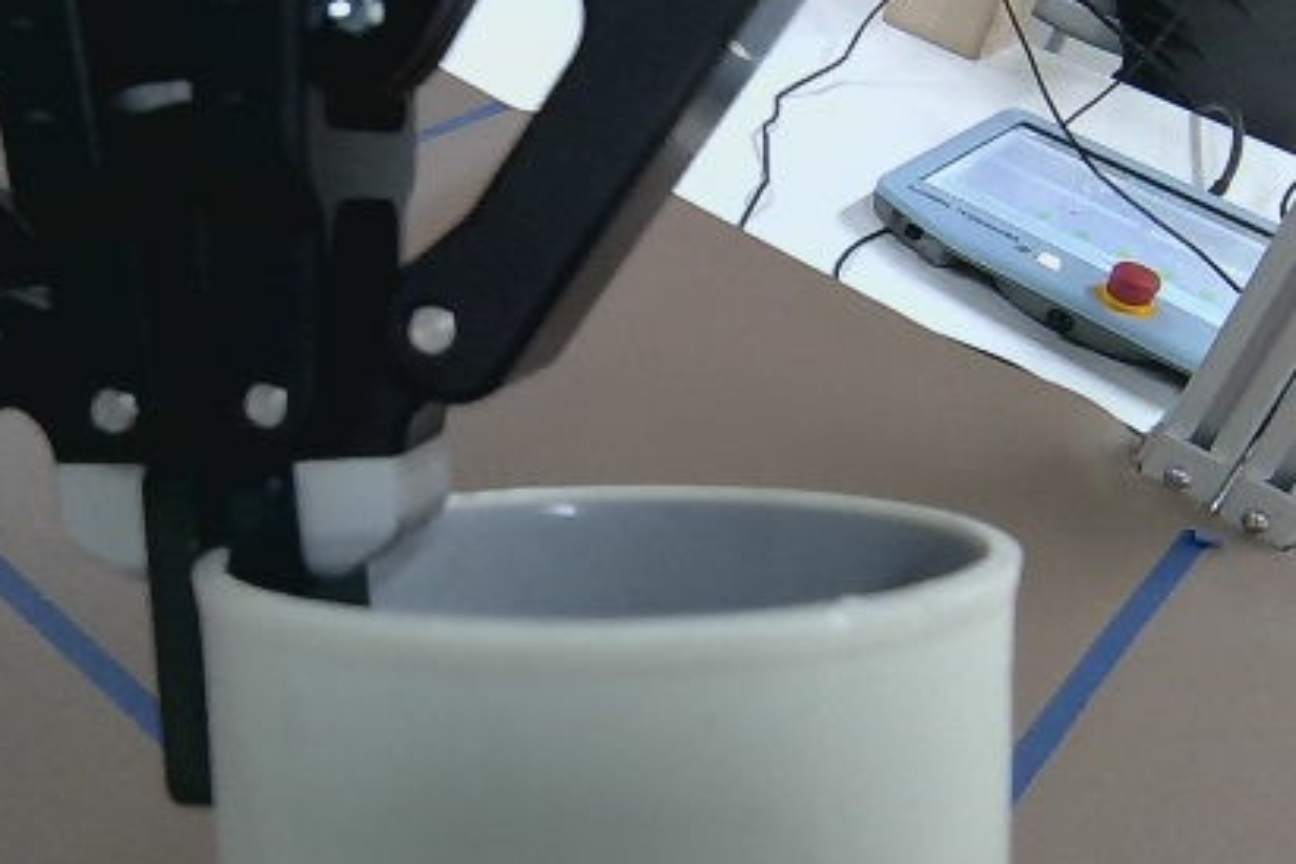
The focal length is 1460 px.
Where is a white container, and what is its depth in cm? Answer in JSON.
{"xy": [610, 827], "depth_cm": 11.3}
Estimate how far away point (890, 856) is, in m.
0.121
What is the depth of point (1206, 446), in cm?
57.1
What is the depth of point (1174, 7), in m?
1.348
